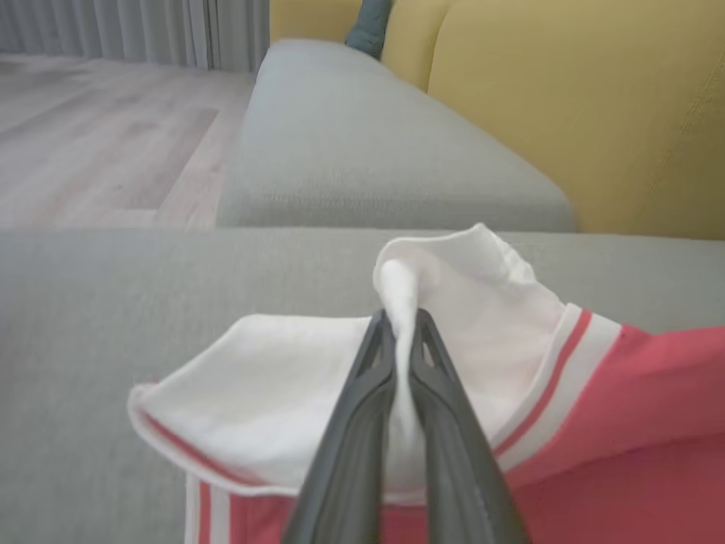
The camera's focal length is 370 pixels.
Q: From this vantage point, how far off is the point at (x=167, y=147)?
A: 154.9 cm
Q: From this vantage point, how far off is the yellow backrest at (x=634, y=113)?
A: 52.7 cm
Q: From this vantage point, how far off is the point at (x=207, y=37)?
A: 307.2 cm
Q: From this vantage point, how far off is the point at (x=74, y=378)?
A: 18.2 cm
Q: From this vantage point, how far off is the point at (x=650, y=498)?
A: 13.9 cm
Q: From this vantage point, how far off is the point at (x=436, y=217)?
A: 52.3 cm
